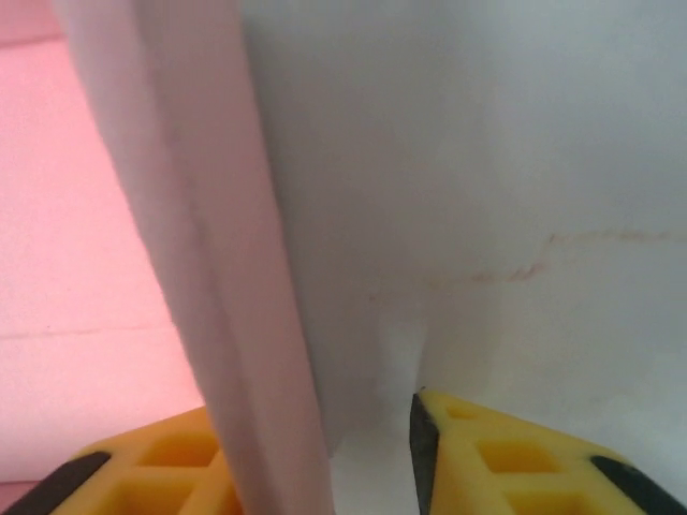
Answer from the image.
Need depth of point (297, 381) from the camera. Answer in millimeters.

77 mm.

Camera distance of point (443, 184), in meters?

0.078 m.

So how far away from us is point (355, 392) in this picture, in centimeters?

9.6 cm.

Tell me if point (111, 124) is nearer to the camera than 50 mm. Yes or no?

Yes.

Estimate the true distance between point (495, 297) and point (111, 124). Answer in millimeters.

74 mm.

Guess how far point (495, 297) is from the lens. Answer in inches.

3.4 in.

